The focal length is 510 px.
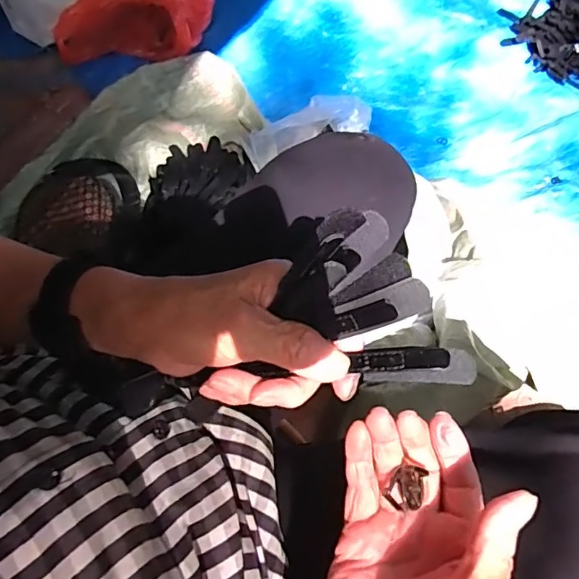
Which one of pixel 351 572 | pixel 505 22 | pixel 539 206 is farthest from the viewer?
pixel 505 22

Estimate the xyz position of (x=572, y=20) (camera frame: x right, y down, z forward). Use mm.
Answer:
(651, -621, 1112)

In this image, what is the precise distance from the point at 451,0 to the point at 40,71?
98.4 centimetres

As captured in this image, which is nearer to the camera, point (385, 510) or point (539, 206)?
point (385, 510)

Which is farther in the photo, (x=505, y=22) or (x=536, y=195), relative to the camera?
(x=505, y=22)

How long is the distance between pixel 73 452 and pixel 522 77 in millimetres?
1202

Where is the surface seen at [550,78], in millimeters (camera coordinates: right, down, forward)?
(594, -481, 1107)

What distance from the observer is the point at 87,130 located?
0.98 metres

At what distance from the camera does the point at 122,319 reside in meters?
0.26

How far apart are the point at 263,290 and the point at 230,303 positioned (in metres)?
0.02

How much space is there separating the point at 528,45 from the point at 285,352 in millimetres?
1218

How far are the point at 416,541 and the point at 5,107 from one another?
3.818 feet

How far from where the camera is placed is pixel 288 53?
1.15m

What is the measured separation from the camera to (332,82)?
43.32 inches

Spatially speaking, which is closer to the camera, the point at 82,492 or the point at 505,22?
the point at 82,492

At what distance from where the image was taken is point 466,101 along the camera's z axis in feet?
3.56

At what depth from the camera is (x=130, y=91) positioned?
1.01 m

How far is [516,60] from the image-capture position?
1136mm

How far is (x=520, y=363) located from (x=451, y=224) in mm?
253

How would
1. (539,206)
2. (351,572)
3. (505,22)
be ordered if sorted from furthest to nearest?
(505,22) > (539,206) > (351,572)

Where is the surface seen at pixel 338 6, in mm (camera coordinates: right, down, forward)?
(123, -694, 1203)

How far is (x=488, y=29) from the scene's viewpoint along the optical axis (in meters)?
1.18

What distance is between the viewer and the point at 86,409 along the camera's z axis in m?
0.33
